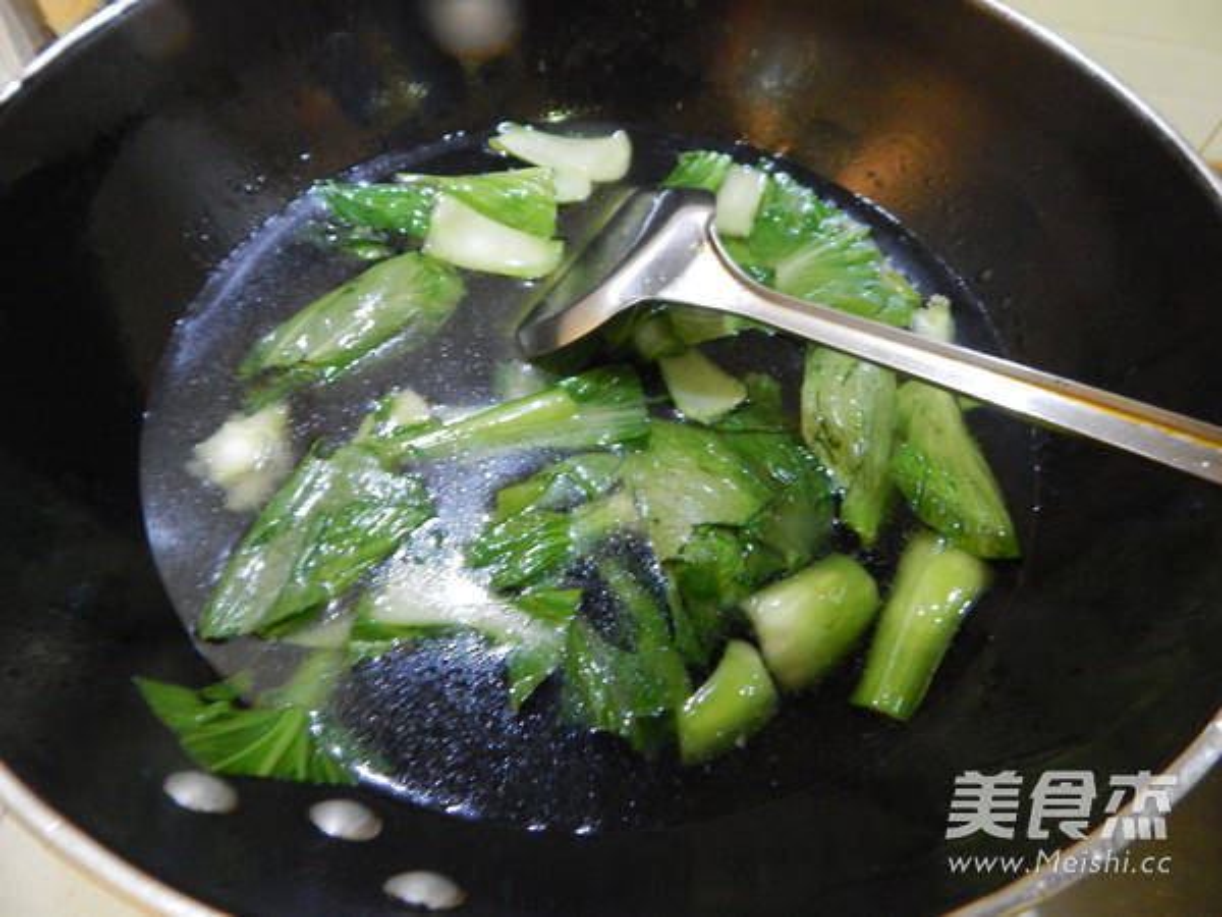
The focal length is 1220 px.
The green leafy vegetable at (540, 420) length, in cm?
about 6.9 cm
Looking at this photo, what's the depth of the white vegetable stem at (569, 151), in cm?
about 37.2 cm
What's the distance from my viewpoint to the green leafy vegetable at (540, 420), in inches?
about 12.6 in
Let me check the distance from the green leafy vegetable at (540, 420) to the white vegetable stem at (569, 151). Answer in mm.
about 98 mm
